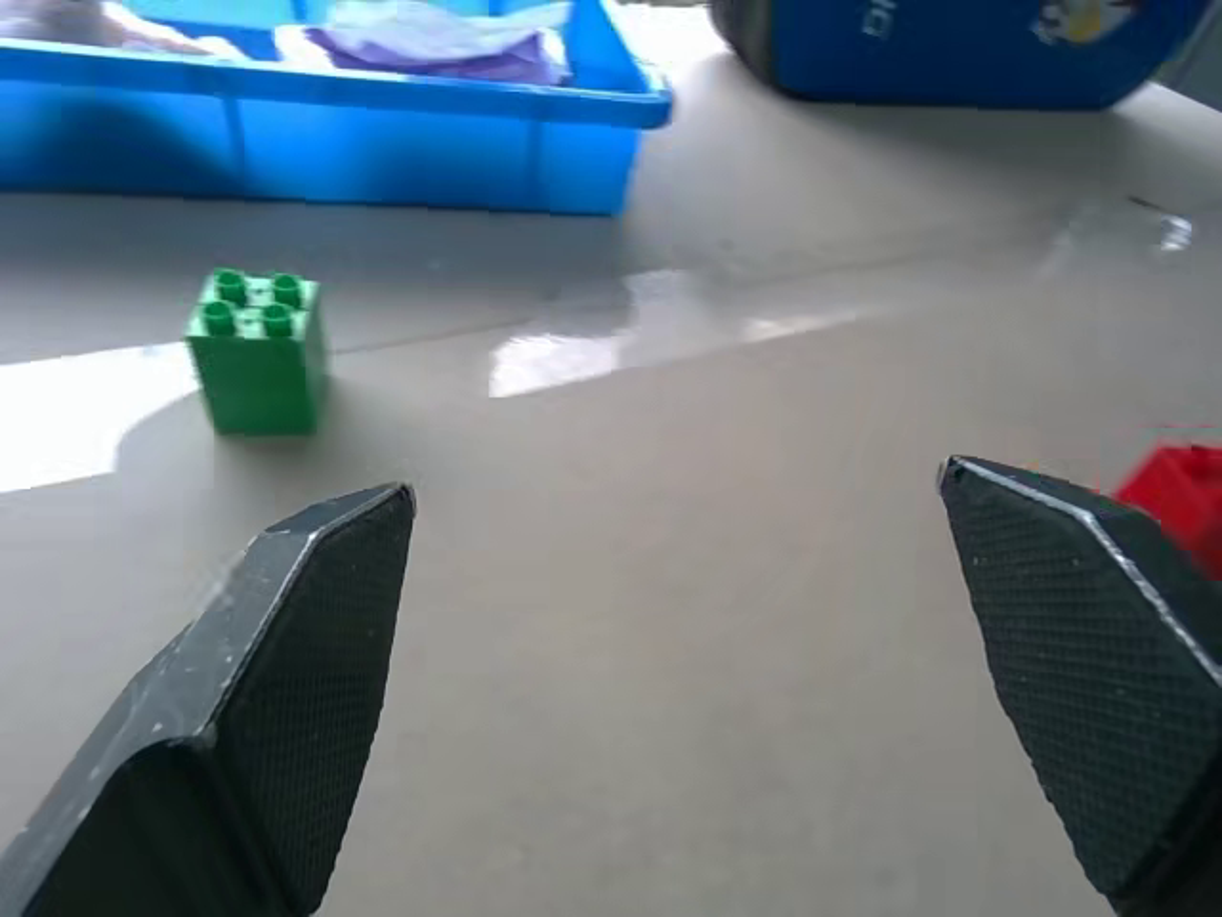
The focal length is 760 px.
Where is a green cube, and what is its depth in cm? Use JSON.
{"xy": [258, 352], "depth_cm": 21.0}
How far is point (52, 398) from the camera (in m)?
0.231
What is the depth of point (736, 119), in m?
0.458
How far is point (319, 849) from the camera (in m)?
0.070
